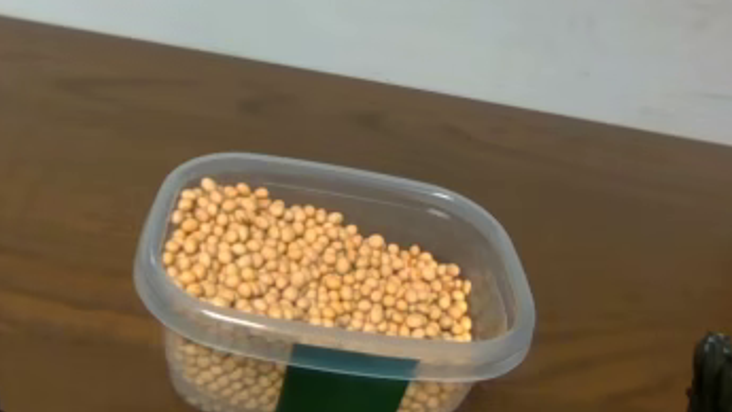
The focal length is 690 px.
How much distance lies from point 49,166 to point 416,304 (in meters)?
0.239

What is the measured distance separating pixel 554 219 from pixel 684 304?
9.8 centimetres

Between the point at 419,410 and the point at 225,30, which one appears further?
the point at 225,30

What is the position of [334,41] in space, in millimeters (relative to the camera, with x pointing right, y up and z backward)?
(-29, 146, -605)

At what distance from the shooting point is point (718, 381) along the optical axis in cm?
8.8

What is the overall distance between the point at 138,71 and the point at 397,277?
12.54 inches

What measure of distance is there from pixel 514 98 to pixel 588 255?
23.7 centimetres

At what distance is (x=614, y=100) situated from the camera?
672 mm

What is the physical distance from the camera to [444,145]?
1.794 feet

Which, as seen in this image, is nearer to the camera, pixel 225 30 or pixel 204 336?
pixel 204 336

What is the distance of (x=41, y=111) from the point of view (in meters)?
0.451

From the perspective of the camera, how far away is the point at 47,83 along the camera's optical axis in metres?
0.482

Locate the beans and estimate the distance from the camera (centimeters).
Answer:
(317, 268), 29.8 centimeters

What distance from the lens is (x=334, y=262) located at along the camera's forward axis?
1.007 feet

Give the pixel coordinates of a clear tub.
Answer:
(499, 294)

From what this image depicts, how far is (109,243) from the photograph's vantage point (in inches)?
14.10

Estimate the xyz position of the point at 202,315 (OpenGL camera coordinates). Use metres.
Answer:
(-0.056, -0.037, -0.234)

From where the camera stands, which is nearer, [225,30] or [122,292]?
[122,292]

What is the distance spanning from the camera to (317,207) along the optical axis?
328mm
